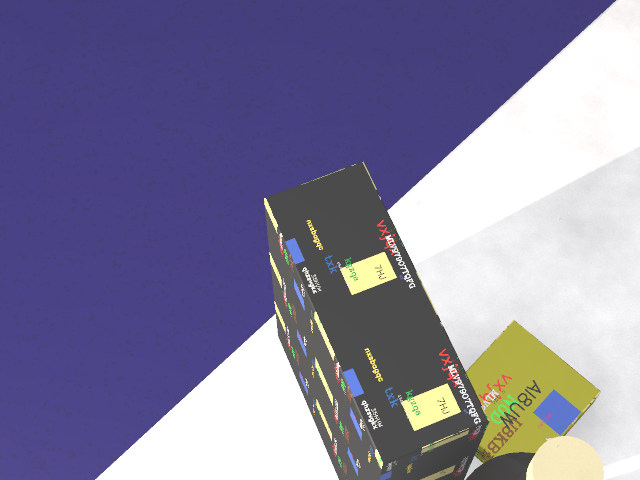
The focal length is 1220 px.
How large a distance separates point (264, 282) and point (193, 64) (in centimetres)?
35.0

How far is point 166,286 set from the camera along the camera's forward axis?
5.219 ft

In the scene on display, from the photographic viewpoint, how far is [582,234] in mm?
889

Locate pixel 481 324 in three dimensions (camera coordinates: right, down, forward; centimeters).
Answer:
(11.4, 5.9, 86.1)

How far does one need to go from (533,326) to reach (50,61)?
1.070 m

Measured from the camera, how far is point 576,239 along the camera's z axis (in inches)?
34.94

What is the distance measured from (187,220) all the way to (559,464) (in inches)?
45.50

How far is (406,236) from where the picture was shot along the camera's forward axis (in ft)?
2.917

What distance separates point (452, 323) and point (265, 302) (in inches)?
29.08

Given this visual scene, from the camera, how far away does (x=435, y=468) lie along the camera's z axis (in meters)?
0.656

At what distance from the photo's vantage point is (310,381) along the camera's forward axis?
30.12 inches

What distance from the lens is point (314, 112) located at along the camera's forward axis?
1.698 m

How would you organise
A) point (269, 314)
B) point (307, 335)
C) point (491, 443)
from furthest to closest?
1. point (269, 314)
2. point (491, 443)
3. point (307, 335)

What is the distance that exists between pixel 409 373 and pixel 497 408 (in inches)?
8.13

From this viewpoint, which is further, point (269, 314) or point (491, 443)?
point (269, 314)

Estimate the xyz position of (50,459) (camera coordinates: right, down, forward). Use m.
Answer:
(-0.329, 0.268, 1.497)

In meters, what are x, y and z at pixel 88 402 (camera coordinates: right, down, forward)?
(-0.289, 0.203, 1.526)

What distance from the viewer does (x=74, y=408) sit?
152.3 cm

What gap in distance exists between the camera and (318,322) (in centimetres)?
63.1

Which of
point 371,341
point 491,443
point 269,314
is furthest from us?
point 269,314

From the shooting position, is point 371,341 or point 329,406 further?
point 329,406

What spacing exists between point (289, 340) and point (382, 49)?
1008mm

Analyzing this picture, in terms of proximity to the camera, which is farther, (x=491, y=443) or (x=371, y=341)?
(x=491, y=443)
